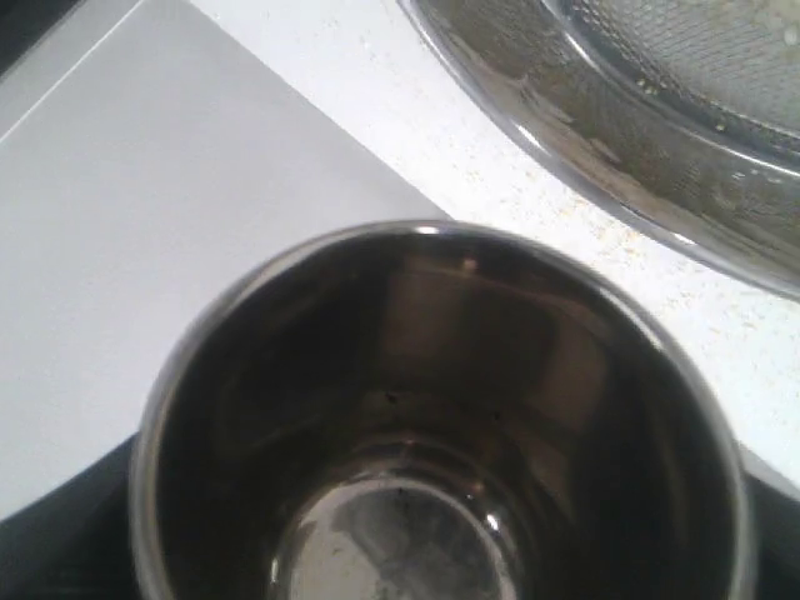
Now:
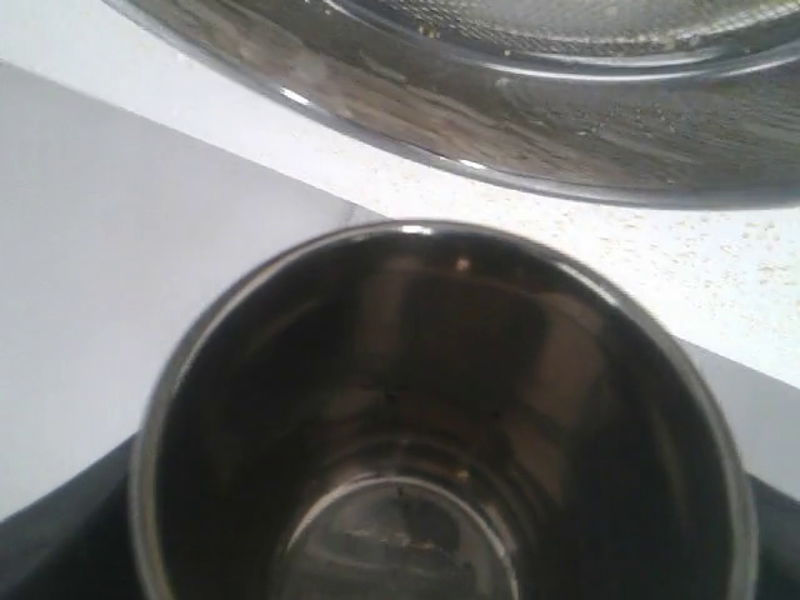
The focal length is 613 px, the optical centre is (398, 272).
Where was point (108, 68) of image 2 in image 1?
[270, 38]
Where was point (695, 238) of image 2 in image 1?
out of view
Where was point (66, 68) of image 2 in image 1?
[229, 28]
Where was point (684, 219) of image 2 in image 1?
out of view
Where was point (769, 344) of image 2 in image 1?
out of view
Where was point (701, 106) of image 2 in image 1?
out of view
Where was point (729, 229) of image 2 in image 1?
out of view
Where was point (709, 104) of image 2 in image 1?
out of view
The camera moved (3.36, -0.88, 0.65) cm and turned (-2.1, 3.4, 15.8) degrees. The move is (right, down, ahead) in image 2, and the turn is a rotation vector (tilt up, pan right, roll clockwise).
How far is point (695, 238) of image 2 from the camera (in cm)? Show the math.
Match in image 1: out of view, so can't triangulate
Estimated depth ≈ 31.3 cm
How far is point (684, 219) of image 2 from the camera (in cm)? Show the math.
Match in image 1: out of view, so can't triangulate
Estimated depth ≈ 29.6 cm
